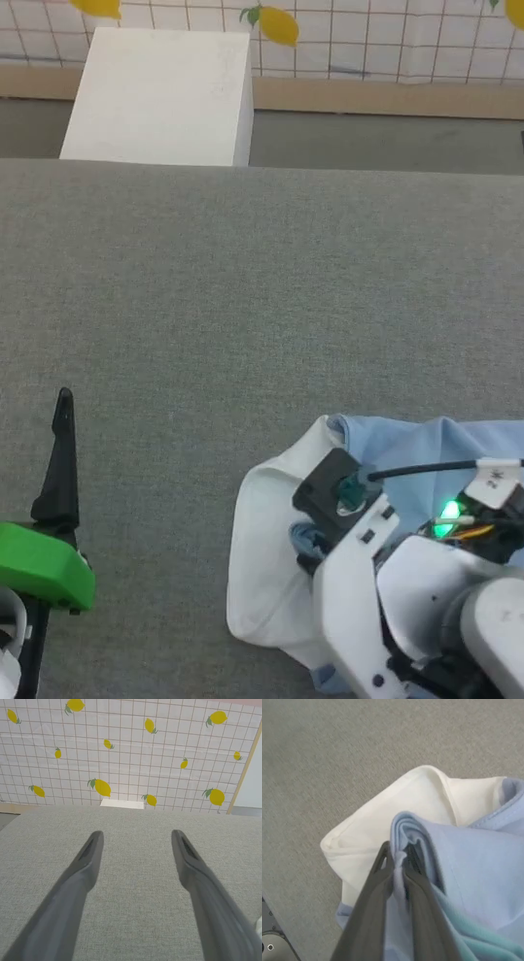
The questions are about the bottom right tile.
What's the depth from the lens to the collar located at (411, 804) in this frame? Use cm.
16.5 cm.
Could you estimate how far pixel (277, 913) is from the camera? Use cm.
16.6 cm.
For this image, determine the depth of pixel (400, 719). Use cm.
18.7 cm.
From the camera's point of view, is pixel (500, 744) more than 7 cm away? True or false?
True.
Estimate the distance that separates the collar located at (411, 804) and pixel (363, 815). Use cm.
4.5 cm.
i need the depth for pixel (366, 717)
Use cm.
18.9 cm.
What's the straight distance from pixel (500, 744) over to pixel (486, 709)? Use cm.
4.5 cm.
